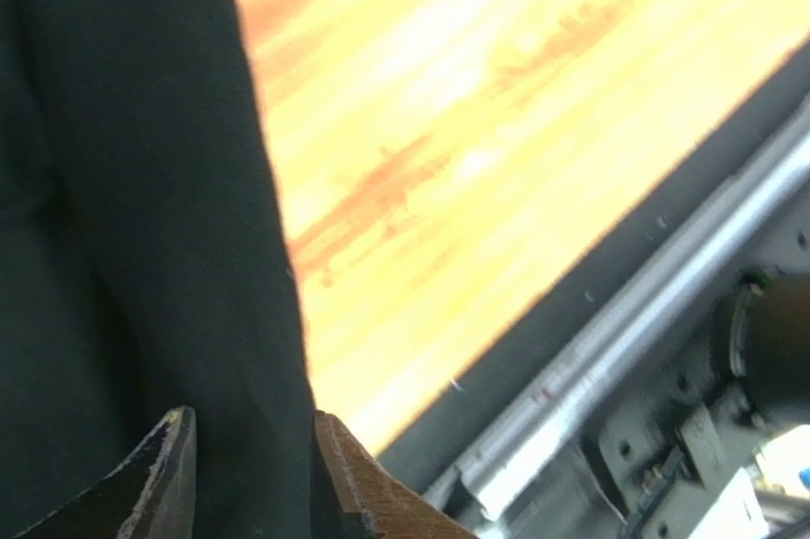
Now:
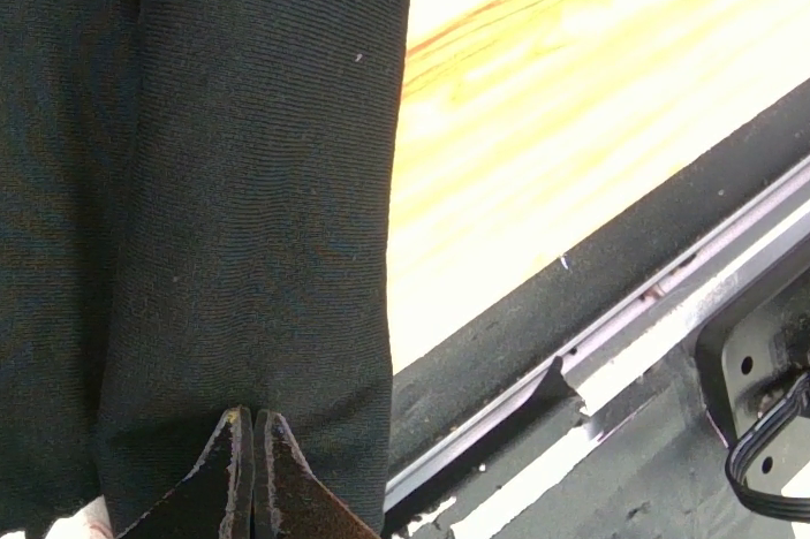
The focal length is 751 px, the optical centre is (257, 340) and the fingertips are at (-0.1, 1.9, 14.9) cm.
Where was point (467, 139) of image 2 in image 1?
[344, 314]
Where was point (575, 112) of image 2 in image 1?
[435, 270]
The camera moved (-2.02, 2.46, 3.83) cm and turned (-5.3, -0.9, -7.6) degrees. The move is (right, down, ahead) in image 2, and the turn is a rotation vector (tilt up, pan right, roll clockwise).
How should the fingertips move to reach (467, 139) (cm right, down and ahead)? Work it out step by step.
In image 1: (344, 314)
Lens distortion: small
With the camera's turn undone = (344, 314) rotated by (5.3, 0.9, 7.6) degrees = (364, 257)
Disparity in y = 257 - 139 = 118 px
Pixels from centre = 257 - 340 = -83 px
Depth = (focal length × move down - pixels from centre × move ahead) / disparity = (751 × 2.46 - (-83) × 3.83) / 118 = (1847.46 - (-317.89)) / 118 = 2165.35 / 118 = 18.4 cm
Right of the camera = (x - centre x) × depth / focal length = (467 - 257) × 18.4 / 751 = 5.1 cm
Down from the camera = (y - centre y) × depth / focal length = (139 - 340) × 18.4 / 751 = -4.9 cm
From the fingertips = (right, down, depth) - fingertips = (5.1, -4.9, 18.4) - (-0.1, 1.9, 14.9) = (5.2, -6.8, 3.5) cm
Would closing now pinch that exact spot? no
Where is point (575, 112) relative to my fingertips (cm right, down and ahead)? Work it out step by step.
In image 1: (435, 270)
Lens distortion: small
With the camera's turn undone = (435, 270) rotated by (5.3, 0.9, 7.6) degrees = (462, 224)
Disparity in x = 462 - 575 = -113 px
Pixels from centre = 462 - 257 = 205 px
Depth = (focal length × move right - pixels from centre × move ahead) / disparity = (751 × (-2.02) - 205 × 3.83) / (-113) = (-1517.02 - 785.15) / (-113) = -2302.17 / (-113) = 20.4 cm
Right of the camera = (x - centre x) × depth / focal length = (575 - 257) × 20.4 / 751 = 8.6 cm
Down from the camera = (y - centre y) × depth / focal length = (112 - 340) × 20.4 / 751 = -6.2 cm
From the fingertips = (right, down, depth) - fingertips = (8.6, -6.2, 20.4) - (-0.1, 1.9, 14.9) = (8.7, -8.1, 5.5) cm
Would closing now pinch that exact spot? no
